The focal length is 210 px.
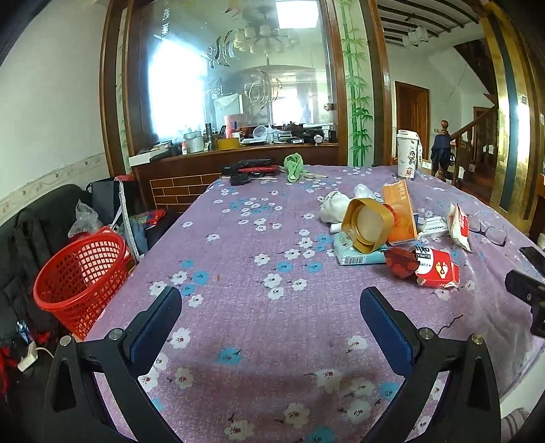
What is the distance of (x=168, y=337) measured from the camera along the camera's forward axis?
0.580 ft

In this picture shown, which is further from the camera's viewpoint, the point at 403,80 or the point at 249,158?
the point at 403,80

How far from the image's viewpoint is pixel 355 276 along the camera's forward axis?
25.0cm

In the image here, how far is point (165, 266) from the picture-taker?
0.944 ft

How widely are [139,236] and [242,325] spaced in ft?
2.949

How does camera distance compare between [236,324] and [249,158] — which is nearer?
[236,324]

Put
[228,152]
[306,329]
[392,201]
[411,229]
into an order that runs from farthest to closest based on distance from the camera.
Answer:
[228,152]
[392,201]
[411,229]
[306,329]

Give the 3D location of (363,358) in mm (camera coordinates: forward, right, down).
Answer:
(145, 81, 120)

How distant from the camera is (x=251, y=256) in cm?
30.9

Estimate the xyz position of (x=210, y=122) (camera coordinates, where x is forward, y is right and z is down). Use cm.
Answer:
(108.9, -35.4, -57.6)

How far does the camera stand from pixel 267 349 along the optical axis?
169 mm

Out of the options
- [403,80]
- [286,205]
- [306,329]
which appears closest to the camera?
[306,329]

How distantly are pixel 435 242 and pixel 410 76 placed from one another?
5.210 meters

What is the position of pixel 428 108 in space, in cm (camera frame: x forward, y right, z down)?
(344.8, 370.0, -270.9)

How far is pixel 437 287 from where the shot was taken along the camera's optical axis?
197mm

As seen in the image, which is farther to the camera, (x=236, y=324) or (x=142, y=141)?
(x=142, y=141)

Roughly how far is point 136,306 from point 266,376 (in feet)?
0.592

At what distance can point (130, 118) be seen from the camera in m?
0.986

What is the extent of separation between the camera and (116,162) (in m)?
1.153

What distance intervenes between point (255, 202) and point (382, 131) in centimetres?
87.3

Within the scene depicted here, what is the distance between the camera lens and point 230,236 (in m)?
0.367

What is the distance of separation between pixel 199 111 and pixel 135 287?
116.2 centimetres

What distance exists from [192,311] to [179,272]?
8.0 centimetres
